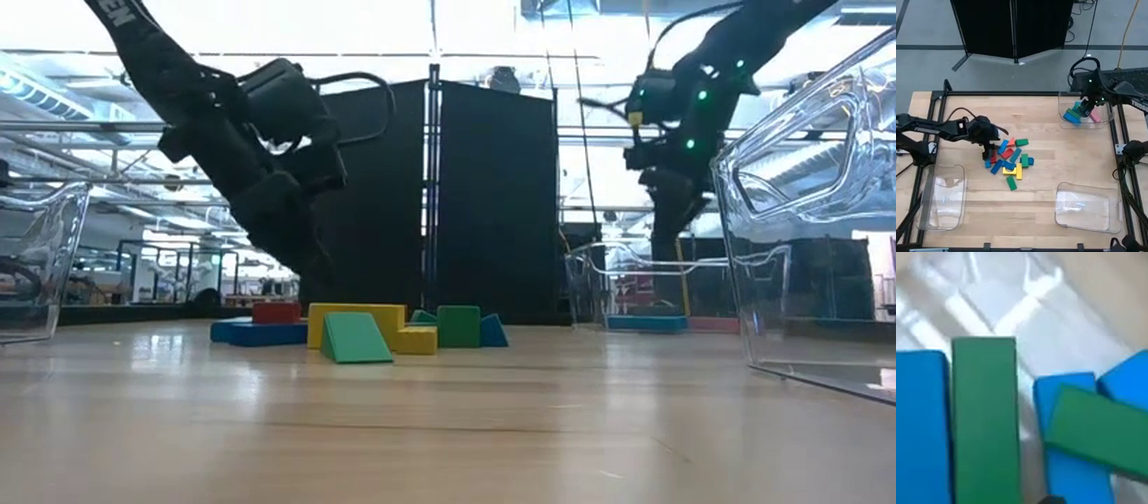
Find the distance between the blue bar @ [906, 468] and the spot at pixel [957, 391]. Around 3.4cm
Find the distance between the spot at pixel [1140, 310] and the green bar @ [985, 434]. Around 8.8cm
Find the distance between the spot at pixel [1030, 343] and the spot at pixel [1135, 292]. Around 5.2cm
